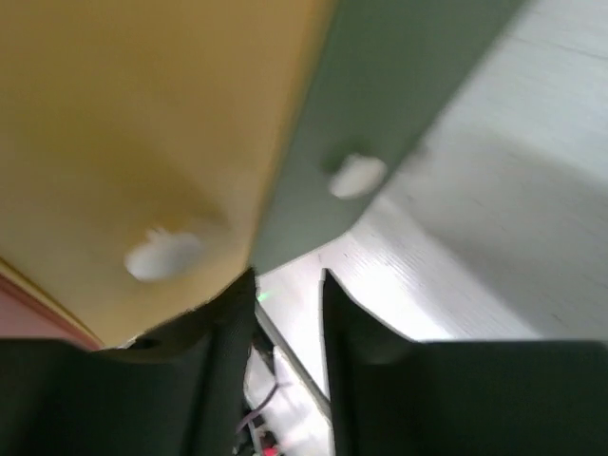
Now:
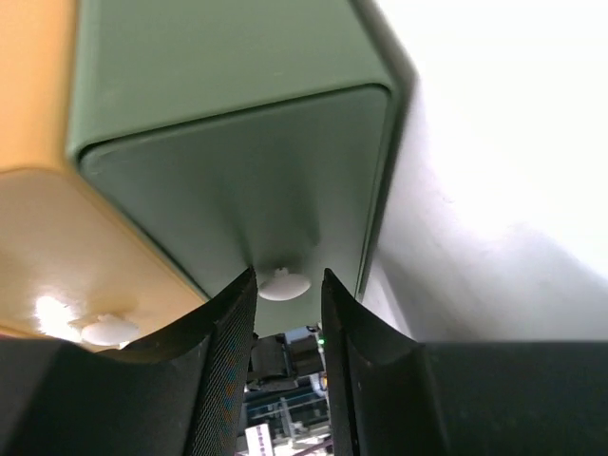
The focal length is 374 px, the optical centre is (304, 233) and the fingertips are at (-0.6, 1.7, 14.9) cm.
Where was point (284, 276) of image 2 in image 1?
[354, 163]
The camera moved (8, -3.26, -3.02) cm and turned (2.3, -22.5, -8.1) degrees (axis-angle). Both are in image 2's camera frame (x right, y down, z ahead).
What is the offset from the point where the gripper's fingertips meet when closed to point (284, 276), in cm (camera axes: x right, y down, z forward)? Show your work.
Same point in image 1: (354, 163)
Lens distortion: small
Corrected for the turn = (354, 163) rotated by (-2.3, 22.5, 8.1) degrees = (530, 190)
Disparity in x = 530 - 284 = 246 px
Pixels from centre = 530 - 304 = 226 px
Depth = (focal length × move right - pixels from centre × move ahead) / disparity = (374 × 8 - 226 × (-3.02)) / 246 = (2992 - (-682.52)) / 246 = 3674.52 / 246 = 14.9 cm
Right of the camera = (x - centre x) × depth / focal length = (284 - 304) × 14.9 / 374 = -0.8 cm
Down from the camera = (y - centre y) × depth / focal length = (276 - 233) × 14.9 / 374 = 1.7 cm
Offset = (right, down, depth) - fingertips = (-0.8, 1.7, 14.9) - (-0.6, 1.7, 14.9) = (-0.2, 0.0, 0.0) cm
Between the fingers? yes
